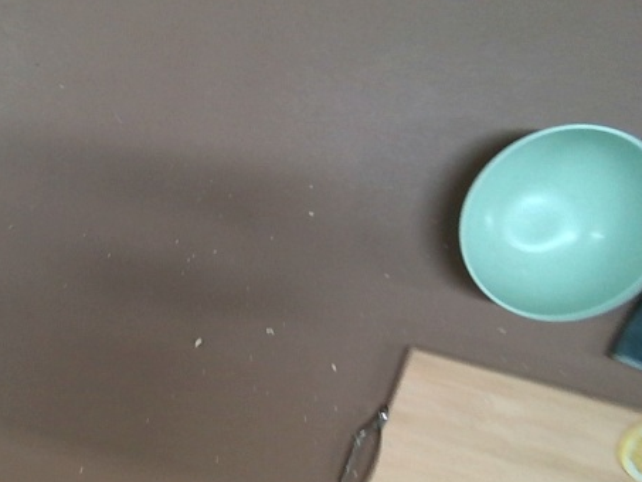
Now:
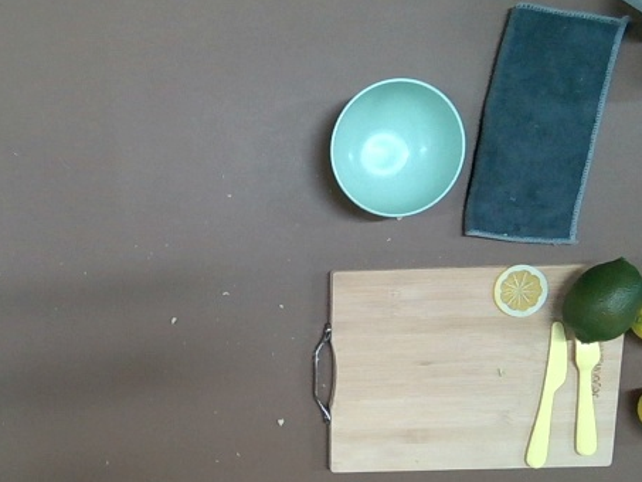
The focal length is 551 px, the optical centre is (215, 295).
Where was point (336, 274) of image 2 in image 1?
[417, 354]
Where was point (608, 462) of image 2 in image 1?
out of view
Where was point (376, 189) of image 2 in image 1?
[508, 265]
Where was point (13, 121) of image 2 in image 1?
[68, 43]
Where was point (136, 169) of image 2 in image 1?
[203, 146]
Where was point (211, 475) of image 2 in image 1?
out of view
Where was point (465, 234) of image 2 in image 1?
[611, 356]
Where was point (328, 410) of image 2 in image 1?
out of view
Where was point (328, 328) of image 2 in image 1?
[383, 412]
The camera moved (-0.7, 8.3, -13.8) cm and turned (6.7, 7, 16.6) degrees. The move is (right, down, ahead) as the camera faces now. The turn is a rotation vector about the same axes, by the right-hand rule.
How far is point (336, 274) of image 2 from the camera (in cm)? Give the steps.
Same point in image 1: (417, 354)
Lens distortion: small
Corrected for the turn = (417, 354) rotated by (-6.7, -7, -16.6) degrees = (364, 366)
Shift in y = 366 − 274 = 92 px
Pixels from centre = 366 − 295 = 71 px
Depth = (focal length × move down − pixels from centre × move ahead) ÷ shift = (551 × 8.3 − 71 × (-13.8)) ÷ 92 = (4573.3 − (-979.8)) ÷ 92 = 5553.1 ÷ 92 = 60.4 cm
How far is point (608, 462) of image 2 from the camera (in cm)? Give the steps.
Same point in image 1: out of view, so can't triangulate
Depth by eye ≈ 63.6 cm
